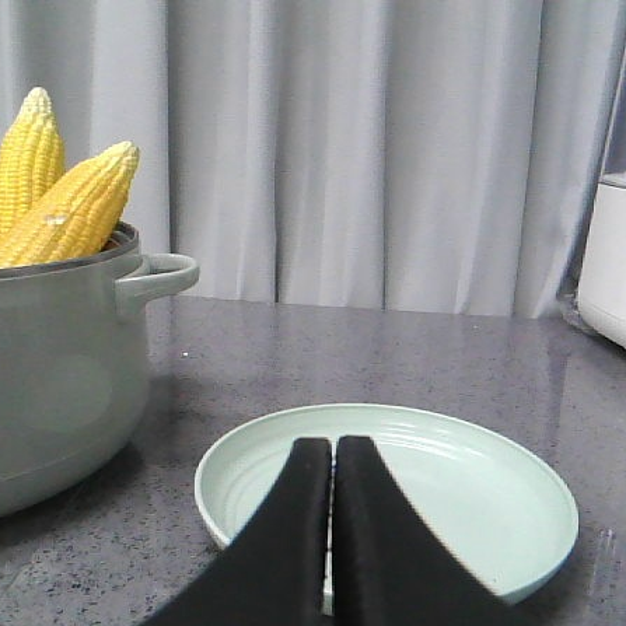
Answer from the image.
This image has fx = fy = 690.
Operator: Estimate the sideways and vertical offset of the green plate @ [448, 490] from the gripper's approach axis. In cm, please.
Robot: 6.7 centimeters to the right, then 17.0 centimeters down
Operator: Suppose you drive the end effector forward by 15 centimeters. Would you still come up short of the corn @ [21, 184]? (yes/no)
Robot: yes
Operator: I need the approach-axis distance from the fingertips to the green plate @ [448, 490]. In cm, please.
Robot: 23.7 centimeters
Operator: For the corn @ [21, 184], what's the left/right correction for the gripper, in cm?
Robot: 20.0 centimeters to the left
